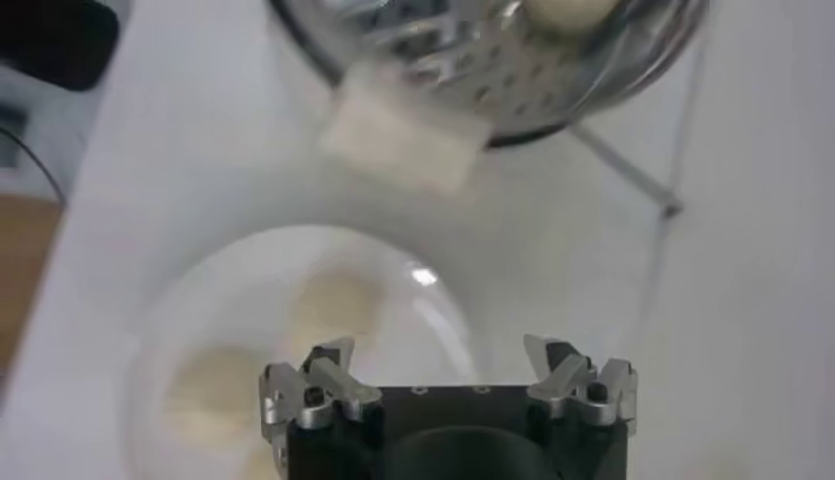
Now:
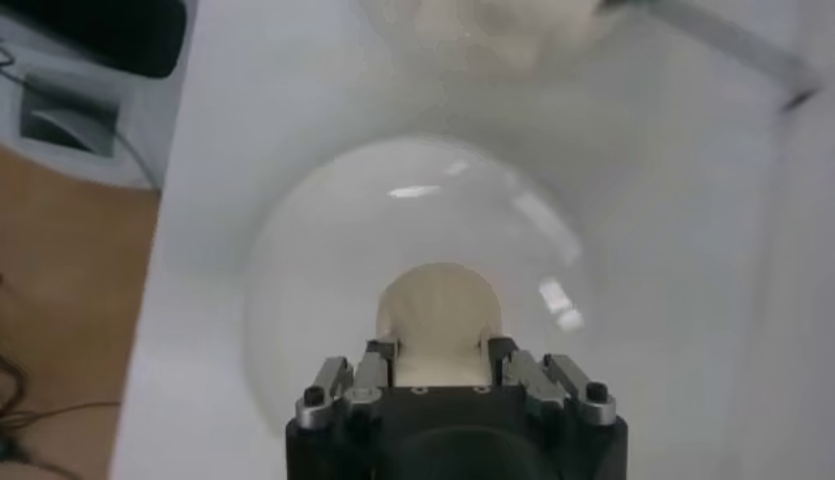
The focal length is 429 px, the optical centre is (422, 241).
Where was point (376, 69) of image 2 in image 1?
[294, 149]
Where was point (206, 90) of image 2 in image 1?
[115, 153]
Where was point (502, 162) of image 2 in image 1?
[409, 247]
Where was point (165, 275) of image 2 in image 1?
[45, 339]
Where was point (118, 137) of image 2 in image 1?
[24, 148]
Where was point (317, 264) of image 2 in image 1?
[215, 335]
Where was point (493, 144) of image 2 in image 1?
[402, 229]
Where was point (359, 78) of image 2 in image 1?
[276, 156]
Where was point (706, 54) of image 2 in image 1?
[598, 164]
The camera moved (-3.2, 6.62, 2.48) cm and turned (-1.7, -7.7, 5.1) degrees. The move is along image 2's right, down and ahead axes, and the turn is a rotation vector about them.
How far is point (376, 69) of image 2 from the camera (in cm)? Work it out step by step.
Same point in image 1: (294, 149)
Lens distortion: small
With the camera's turn undone = (294, 149) rotated by (1.7, 7.7, -5.1) degrees = (346, 148)
Disparity in y = 148 - 69 = 79 px
Pixels from centre = 148 - 241 = -93 px
Depth = (focal length · move down - pixels from centre · move ahead) / disparity = (429 · 6.62 - (-93) · 2.48) / 79 = (2839.98 - (-230.64)) / 79 = 3070.62 / 79 = 38.9 cm
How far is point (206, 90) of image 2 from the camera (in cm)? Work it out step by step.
Same point in image 1: (115, 153)
Lens distortion: small
With the camera's turn undone = (115, 153) rotated by (1.7, 7.7, -5.1) degrees = (187, 171)
Disparity in y = 171 - 90 = 81 px
Pixels from centre = 171 - 241 = -70 px
Depth = (focal length · move down - pixels from centre · move ahead) / disparity = (429 · 6.62 - (-70) · 2.48) / 81 = (2839.98 - (-173.6)) / 81 = 3013.58 / 81 = 37.2 cm
